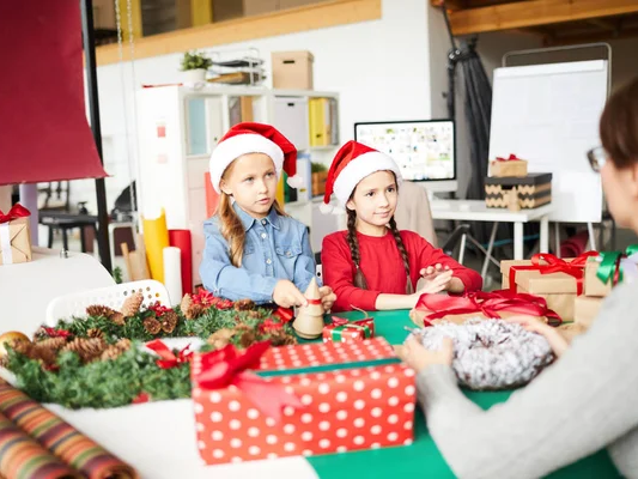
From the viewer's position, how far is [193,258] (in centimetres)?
442

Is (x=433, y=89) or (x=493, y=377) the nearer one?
(x=493, y=377)

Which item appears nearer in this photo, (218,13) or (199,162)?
(199,162)

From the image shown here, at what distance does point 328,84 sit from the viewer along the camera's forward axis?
6.93 metres

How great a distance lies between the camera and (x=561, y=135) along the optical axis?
5.46 m

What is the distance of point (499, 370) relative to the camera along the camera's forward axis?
1.22m

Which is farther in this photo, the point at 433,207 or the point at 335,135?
the point at 335,135

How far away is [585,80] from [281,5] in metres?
3.32

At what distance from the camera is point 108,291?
81.7 inches

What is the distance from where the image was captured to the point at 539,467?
95cm

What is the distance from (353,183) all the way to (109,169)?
24.1ft

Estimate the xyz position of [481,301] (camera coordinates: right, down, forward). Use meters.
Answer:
(0.38, 0.15, 1.64)

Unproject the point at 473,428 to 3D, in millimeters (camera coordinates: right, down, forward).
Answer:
(221, 270, 991)

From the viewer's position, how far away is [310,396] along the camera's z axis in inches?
40.4

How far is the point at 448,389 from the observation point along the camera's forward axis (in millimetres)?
1111

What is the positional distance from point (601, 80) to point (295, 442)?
199 inches

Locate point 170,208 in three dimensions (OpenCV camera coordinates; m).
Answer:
(-0.96, -0.20, 4.46)

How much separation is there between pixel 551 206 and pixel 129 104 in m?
5.78

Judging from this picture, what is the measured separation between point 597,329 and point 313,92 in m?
5.03

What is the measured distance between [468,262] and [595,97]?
216 centimetres

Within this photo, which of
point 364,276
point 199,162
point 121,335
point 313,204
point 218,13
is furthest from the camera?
point 218,13

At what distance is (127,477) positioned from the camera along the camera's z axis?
0.95m

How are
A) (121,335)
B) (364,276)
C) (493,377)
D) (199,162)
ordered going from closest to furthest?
1. (493,377)
2. (121,335)
3. (364,276)
4. (199,162)
